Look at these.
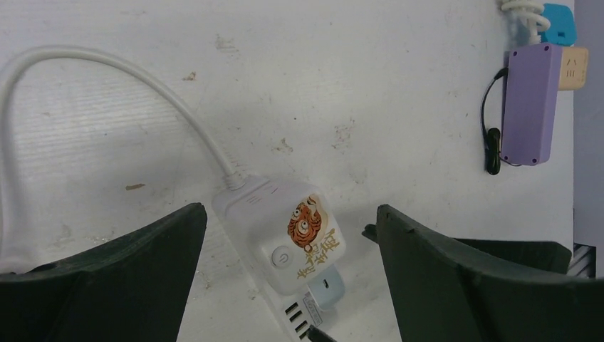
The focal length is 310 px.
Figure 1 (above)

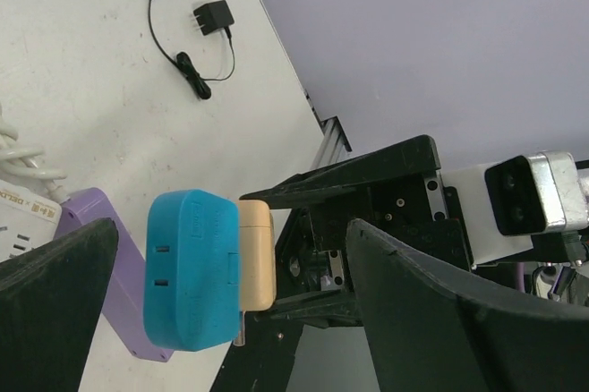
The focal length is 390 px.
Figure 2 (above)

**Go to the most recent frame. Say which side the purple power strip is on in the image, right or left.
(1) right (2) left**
(2) left

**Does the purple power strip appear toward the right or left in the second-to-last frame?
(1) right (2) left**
(1) right

